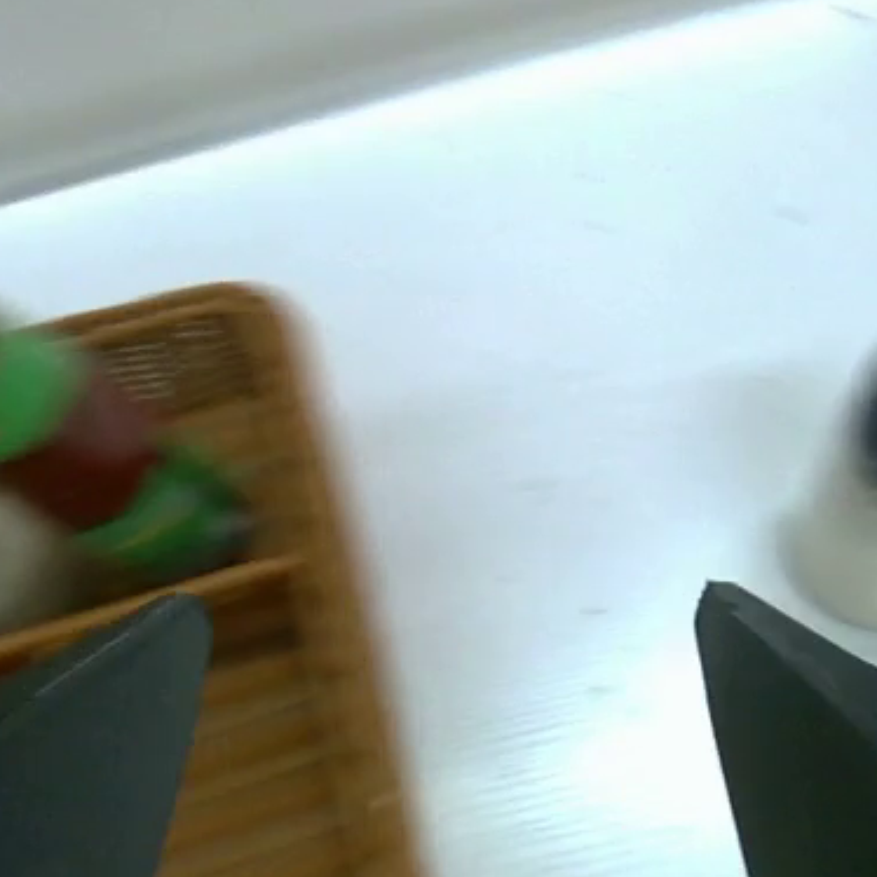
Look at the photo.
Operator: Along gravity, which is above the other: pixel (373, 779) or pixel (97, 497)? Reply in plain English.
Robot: Pixel (97, 497) is higher.
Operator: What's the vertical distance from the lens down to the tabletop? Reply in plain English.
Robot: It's 0.334 m up.
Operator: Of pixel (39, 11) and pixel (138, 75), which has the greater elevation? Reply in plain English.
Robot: It's pixel (39, 11).
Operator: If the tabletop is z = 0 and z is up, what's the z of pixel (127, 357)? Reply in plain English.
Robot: Its height is 0.046 m.
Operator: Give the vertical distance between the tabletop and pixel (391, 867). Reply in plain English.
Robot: It's 0.062 m up.
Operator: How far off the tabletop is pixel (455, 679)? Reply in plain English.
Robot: It's 0.000 m up.
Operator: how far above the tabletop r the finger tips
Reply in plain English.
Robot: The tips are 0.193 m up.
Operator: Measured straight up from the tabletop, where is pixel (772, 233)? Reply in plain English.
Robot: It's 0.000 m up.
